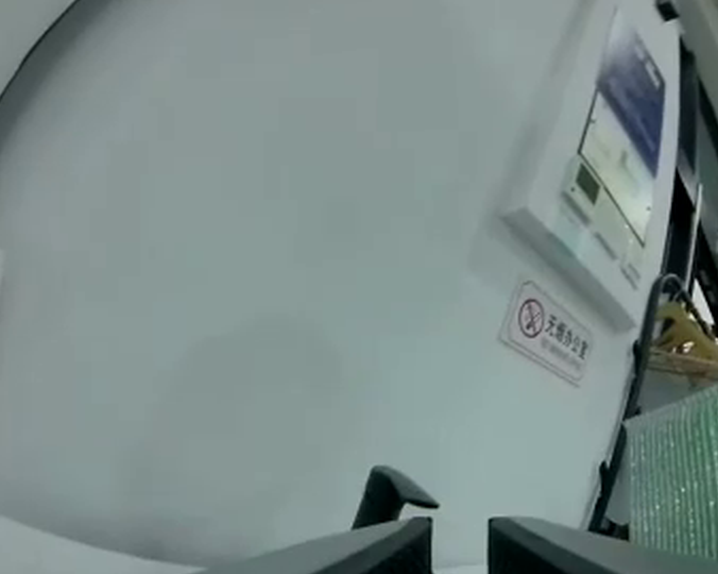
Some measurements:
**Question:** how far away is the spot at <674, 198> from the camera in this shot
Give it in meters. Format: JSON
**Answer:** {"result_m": 1.328}

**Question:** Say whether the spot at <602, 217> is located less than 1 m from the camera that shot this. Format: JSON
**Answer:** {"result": true}

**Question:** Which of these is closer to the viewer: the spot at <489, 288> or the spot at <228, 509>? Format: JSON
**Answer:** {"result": "spot at <228, 509>"}

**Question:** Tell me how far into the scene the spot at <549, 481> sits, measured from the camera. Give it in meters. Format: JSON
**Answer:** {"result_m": 0.447}

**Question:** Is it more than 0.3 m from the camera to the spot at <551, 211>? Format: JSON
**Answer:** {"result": true}

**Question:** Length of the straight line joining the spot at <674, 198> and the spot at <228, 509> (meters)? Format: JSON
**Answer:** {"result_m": 2.350}

